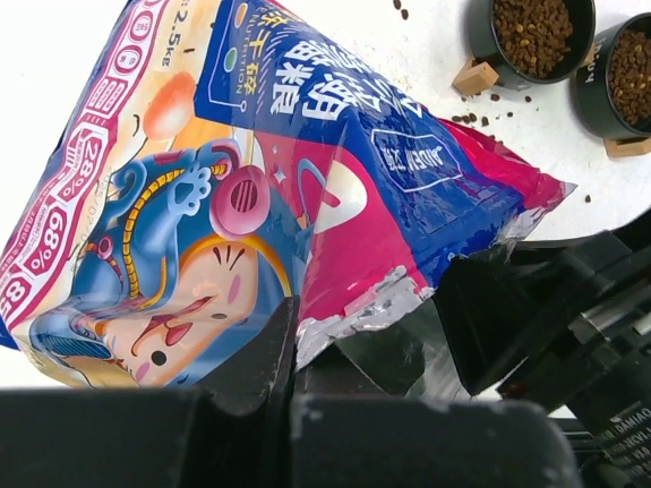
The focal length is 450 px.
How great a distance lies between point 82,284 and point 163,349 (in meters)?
0.07

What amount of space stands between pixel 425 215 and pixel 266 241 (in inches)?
2.39

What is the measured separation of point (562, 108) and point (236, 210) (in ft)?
1.58

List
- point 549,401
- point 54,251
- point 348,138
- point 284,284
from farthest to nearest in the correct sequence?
point 54,251 > point 549,401 > point 284,284 > point 348,138

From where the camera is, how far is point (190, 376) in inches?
6.27

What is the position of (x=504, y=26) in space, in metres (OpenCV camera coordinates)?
(0.173, -0.209, 0.436)

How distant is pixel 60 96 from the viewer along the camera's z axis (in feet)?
1.20

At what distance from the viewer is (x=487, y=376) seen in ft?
0.65

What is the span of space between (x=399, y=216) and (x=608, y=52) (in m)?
0.48

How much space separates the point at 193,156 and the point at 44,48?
27.0 centimetres

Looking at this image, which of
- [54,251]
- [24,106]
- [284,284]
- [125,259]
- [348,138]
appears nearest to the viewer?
[348,138]

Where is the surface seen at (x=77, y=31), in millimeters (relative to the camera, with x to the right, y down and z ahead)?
(-204, -175, 365)

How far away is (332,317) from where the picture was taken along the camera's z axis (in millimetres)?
105

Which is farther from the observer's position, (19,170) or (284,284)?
(19,170)

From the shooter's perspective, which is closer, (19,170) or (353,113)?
(353,113)

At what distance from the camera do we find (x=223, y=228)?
176 millimetres

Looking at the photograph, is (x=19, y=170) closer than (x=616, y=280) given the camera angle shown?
No

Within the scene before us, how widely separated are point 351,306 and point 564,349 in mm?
109

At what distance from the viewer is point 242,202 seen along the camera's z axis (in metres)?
0.17

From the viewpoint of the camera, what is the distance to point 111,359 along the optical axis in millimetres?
185

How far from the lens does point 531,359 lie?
0.18 m

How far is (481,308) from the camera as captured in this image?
0.658 feet

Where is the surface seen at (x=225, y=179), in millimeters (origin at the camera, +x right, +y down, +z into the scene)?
(-40, -26, 179)
